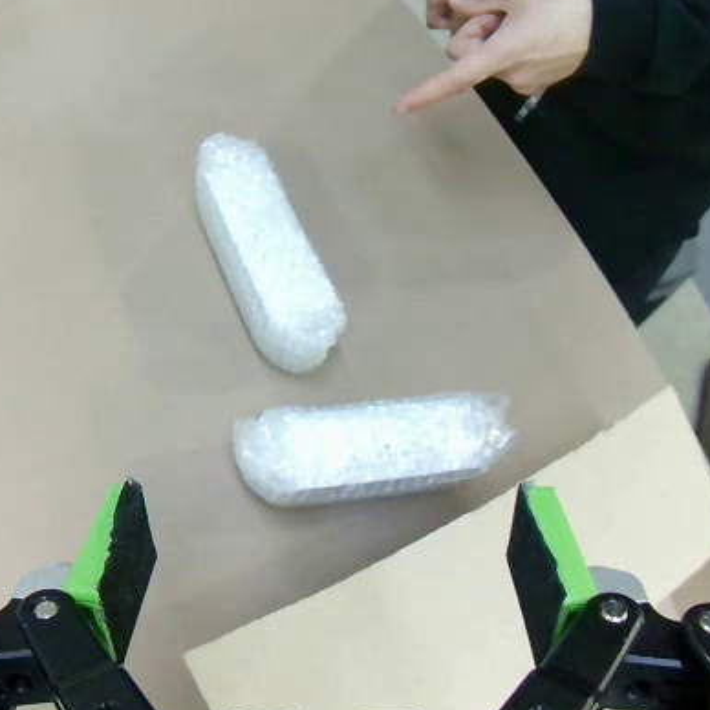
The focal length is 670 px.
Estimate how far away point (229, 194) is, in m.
0.45
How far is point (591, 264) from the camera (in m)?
0.56
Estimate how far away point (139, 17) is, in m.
0.61
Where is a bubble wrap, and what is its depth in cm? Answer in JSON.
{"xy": [280, 284], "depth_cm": 43.3}
